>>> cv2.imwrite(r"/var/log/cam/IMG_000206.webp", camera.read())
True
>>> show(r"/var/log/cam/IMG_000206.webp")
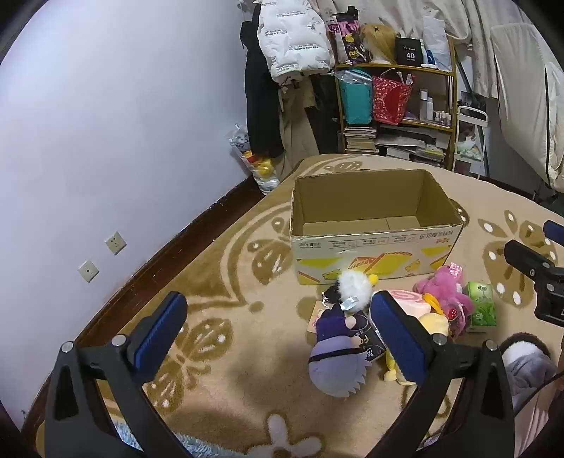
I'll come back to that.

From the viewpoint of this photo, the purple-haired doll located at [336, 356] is 18.6 cm away.
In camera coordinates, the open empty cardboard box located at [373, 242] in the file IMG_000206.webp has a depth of 25.0 cm.
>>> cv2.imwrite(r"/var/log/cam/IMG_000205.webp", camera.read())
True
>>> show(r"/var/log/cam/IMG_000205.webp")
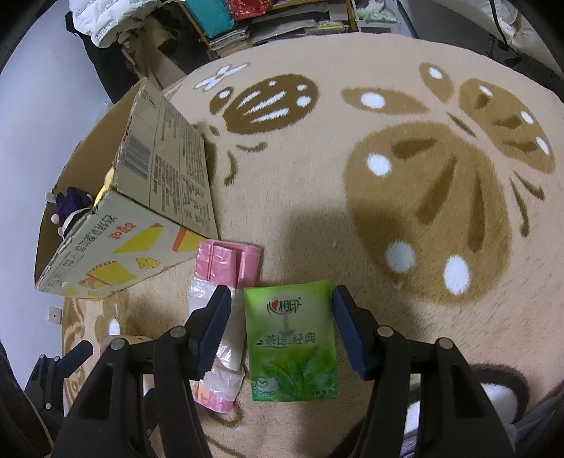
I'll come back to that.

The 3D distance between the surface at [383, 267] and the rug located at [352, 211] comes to 4.7 cm.
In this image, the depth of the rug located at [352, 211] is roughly 15.3 cm.
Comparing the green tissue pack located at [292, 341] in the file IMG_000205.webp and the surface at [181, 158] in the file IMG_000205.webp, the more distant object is the surface at [181, 158] in the file IMG_000205.webp.
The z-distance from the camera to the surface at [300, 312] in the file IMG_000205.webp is 10.9 cm.
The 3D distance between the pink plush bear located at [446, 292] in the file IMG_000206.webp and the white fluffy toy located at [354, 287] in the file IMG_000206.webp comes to 12.7 cm.
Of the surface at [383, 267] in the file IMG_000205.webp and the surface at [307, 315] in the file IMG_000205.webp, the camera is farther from the surface at [383, 267] in the file IMG_000205.webp.
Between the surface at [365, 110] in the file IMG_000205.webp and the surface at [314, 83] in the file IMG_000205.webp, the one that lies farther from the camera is the surface at [314, 83] in the file IMG_000205.webp.
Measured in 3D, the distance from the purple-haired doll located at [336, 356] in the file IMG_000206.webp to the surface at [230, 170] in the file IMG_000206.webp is 130.3 cm.
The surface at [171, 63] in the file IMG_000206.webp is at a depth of 76.6 cm.
